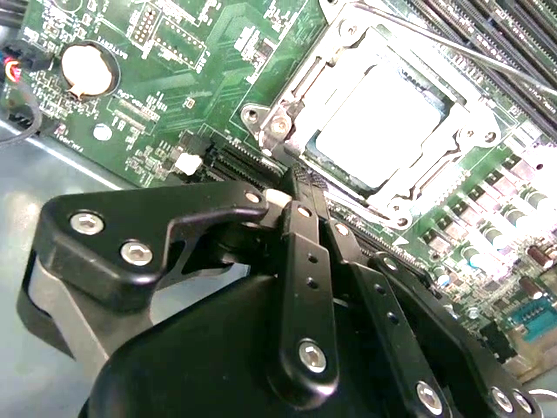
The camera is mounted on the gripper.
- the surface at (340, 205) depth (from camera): 17.5 centimeters
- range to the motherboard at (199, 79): 14.7 centimeters
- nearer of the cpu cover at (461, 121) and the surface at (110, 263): the surface at (110, 263)
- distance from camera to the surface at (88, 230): 7.0 centimeters
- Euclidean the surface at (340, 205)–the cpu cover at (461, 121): 6.6 centimeters
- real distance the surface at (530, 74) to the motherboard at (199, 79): 13.8 centimeters
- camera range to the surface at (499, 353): 20.0 centimeters
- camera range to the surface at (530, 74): 14.1 centimeters
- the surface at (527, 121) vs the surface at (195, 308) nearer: the surface at (195, 308)
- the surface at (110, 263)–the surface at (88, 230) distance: 1.0 centimeters
